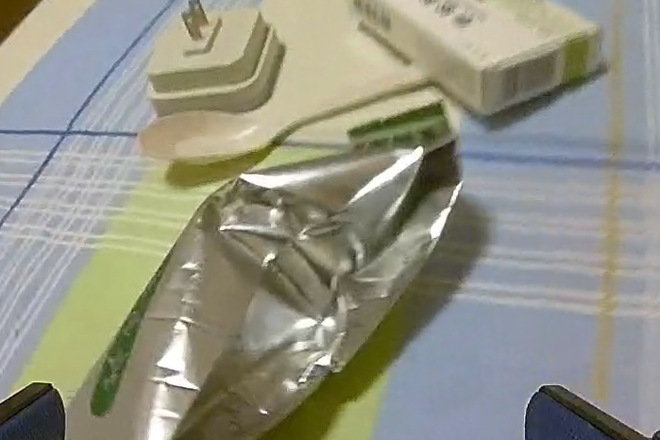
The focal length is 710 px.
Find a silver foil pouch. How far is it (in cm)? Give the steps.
Pixel: (287, 296)
Edge pixels: (168, 250), (331, 374)
Apparent size = √((331 − 168)² + (374 − 250)²) = 205 px
Physical size ≈ 6.5 cm
Depth = focal length × physical size / apparent size = 710 × 6.5 / 205 = 22.5 cm
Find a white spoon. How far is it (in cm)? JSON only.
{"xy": [202, 134], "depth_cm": 33.3}
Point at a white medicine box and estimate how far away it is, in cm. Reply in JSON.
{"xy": [476, 22], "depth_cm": 30.4}
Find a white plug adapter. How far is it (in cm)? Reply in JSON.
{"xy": [212, 60], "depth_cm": 34.2}
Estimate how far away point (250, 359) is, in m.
0.208
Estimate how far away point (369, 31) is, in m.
0.373
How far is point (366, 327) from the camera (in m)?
0.225
